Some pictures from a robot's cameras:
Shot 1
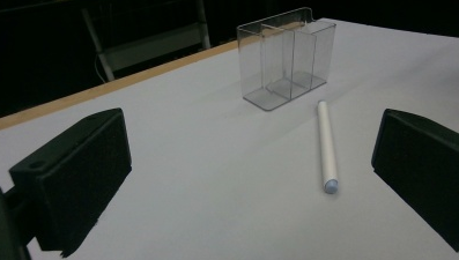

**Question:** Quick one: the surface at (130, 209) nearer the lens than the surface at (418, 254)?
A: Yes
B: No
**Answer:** B

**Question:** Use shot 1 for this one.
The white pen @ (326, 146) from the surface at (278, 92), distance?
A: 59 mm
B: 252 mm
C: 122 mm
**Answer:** C

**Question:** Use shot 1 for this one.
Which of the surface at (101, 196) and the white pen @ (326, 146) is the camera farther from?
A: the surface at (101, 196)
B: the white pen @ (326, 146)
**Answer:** B

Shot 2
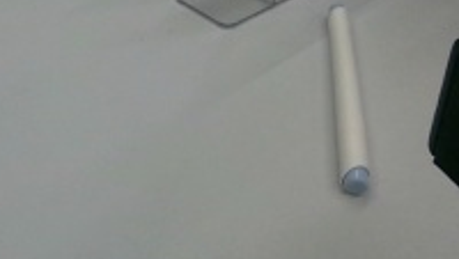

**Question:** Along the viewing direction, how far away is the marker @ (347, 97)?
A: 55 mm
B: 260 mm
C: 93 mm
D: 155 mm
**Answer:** B

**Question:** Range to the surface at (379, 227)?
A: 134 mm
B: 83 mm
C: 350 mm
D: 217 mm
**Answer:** D

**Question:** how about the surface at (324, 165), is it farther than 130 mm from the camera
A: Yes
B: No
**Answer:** A

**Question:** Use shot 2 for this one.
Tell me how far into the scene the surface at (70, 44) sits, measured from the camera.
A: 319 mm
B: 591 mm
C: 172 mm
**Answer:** A

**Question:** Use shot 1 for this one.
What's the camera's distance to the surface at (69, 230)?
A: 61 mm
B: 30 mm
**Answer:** A

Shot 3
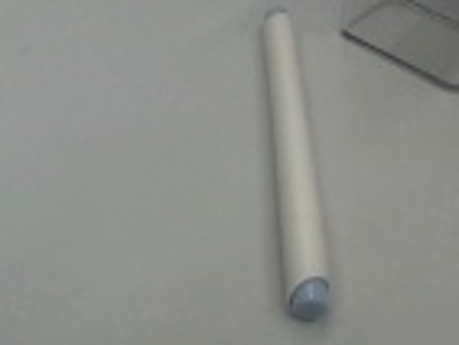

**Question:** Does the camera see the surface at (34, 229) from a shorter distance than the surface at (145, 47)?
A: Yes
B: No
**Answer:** A

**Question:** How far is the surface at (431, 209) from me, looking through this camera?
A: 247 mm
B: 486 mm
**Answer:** A

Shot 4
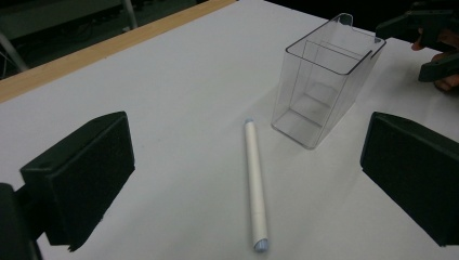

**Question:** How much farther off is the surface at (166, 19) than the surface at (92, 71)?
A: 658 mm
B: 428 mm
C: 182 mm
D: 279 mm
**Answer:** C

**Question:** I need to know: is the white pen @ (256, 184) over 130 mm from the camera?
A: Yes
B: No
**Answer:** A

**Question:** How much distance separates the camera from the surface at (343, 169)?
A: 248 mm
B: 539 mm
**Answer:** A

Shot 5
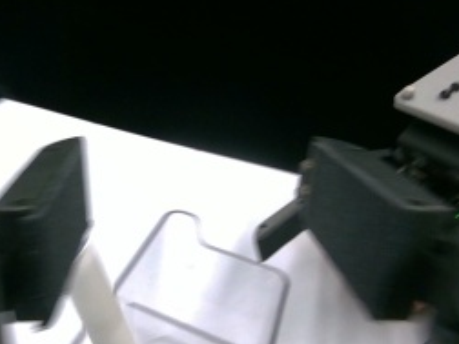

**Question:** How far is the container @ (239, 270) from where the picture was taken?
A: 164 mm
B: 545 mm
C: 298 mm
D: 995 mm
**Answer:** C

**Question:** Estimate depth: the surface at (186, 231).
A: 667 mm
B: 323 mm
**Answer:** B

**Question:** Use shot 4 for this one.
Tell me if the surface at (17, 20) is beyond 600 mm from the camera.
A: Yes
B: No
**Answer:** A

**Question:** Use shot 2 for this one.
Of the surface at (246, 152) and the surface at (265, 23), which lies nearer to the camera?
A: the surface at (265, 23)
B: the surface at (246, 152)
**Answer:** B

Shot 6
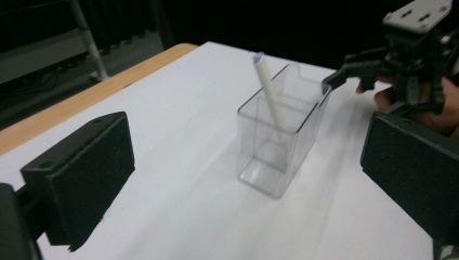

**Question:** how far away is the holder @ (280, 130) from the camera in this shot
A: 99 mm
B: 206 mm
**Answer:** B

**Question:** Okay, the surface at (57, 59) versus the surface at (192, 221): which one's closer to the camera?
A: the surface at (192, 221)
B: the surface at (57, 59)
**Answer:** A

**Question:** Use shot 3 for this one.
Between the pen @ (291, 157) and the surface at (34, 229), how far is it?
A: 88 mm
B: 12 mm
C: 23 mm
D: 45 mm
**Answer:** A

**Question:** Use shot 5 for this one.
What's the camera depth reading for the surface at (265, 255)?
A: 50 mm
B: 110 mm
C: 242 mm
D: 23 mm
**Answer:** C

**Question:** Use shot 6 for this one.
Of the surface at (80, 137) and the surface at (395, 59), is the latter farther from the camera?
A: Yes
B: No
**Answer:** A

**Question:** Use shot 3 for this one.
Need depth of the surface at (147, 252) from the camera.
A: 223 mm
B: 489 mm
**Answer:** A

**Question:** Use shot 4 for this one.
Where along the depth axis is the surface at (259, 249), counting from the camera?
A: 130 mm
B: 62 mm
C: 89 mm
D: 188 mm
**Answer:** D

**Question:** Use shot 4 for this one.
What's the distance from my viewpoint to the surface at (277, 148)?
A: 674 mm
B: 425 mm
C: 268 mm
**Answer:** C

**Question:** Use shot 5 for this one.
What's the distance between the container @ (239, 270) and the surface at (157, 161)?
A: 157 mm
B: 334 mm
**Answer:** A

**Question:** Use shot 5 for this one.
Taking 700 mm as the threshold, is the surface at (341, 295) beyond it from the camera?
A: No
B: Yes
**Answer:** A

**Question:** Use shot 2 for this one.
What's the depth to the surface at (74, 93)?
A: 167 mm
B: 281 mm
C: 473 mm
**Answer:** B

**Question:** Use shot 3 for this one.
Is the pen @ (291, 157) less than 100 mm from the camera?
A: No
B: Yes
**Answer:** A

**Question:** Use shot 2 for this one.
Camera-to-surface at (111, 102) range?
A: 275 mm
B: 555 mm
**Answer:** A

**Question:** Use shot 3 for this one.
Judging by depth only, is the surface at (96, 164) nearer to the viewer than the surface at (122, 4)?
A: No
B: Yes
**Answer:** B

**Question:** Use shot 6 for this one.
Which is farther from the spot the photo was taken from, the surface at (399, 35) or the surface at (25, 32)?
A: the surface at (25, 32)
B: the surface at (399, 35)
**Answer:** A

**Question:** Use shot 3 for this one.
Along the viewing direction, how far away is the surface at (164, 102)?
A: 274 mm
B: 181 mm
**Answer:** A

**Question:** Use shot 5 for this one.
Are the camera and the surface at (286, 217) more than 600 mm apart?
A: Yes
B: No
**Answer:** B

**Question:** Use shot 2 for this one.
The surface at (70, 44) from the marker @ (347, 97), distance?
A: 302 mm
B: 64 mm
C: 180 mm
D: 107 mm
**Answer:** C

